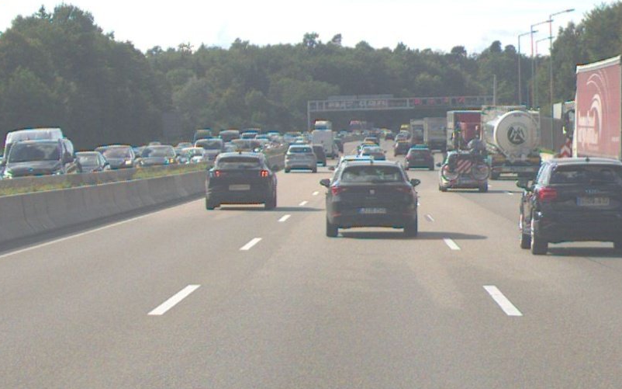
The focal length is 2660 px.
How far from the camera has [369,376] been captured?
18.6m

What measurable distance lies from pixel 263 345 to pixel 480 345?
1768 mm

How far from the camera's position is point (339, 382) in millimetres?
18128

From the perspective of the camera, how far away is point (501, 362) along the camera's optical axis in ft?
64.8

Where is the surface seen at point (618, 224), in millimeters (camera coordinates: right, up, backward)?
(4555, -436, -39243)

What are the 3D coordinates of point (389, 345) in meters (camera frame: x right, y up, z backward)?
(0.64, -1.22, -21.60)

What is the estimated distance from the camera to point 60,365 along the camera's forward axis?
1956 cm

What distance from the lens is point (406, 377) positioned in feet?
60.8

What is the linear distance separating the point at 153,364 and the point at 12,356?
144cm

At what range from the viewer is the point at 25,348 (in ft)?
69.8

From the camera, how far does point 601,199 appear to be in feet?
129

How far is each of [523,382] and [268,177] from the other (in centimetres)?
5390

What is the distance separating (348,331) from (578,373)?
4.71 meters

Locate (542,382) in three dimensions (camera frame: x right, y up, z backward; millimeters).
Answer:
(1578, -1272, -18109)

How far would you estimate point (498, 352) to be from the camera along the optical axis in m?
20.6

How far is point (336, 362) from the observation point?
19734mm
